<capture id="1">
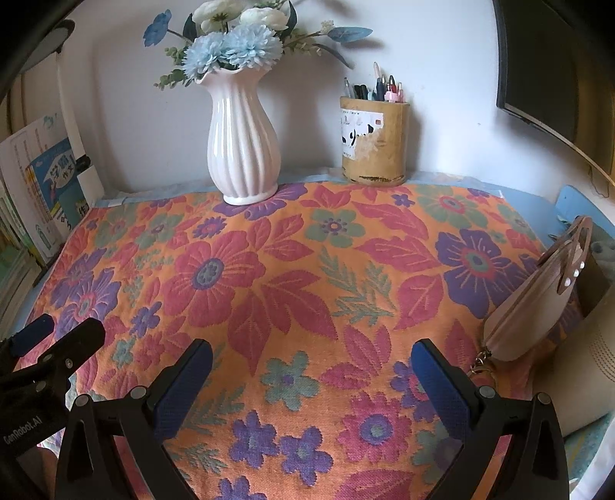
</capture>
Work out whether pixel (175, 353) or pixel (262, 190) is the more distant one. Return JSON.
{"answer": "pixel (262, 190)"}
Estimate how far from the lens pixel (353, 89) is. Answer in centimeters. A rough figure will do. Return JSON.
{"answer_cm": 25}
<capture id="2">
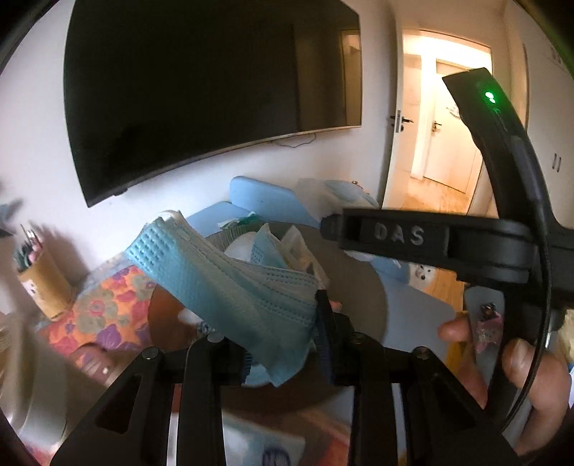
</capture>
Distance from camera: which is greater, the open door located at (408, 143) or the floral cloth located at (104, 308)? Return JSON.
{"answer": "open door"}
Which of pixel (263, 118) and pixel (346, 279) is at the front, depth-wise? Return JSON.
{"answer": "pixel (346, 279)"}
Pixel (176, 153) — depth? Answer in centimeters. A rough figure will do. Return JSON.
{"answer_cm": 33}
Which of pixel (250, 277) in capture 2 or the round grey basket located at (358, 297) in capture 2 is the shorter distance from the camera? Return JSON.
{"answer": "pixel (250, 277) in capture 2"}
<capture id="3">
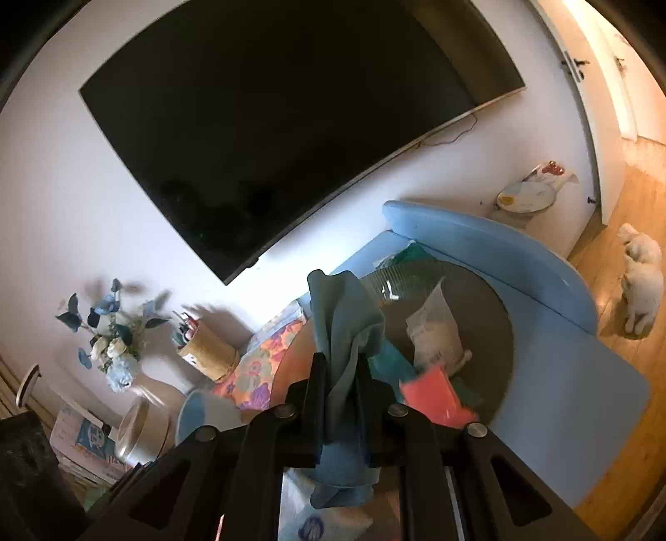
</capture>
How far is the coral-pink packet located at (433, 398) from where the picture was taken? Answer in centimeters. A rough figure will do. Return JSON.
{"answer_cm": 19}
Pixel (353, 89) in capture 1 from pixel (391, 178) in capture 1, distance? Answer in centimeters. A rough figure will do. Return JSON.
{"answer_cm": 14}
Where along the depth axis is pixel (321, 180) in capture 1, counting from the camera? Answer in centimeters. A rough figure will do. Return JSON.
{"answer_cm": 31}
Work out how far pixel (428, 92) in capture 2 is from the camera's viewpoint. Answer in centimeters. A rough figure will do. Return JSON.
{"answer_cm": 213}
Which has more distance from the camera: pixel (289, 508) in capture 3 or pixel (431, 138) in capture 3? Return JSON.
{"answer": "pixel (431, 138) in capture 3"}
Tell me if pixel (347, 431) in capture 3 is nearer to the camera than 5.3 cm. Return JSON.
{"answer": false}
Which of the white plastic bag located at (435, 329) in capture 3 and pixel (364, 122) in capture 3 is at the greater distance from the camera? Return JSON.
{"answer": "pixel (364, 122) in capture 3"}
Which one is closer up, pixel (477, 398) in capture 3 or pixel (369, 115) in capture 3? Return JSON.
{"answer": "pixel (477, 398) in capture 3"}
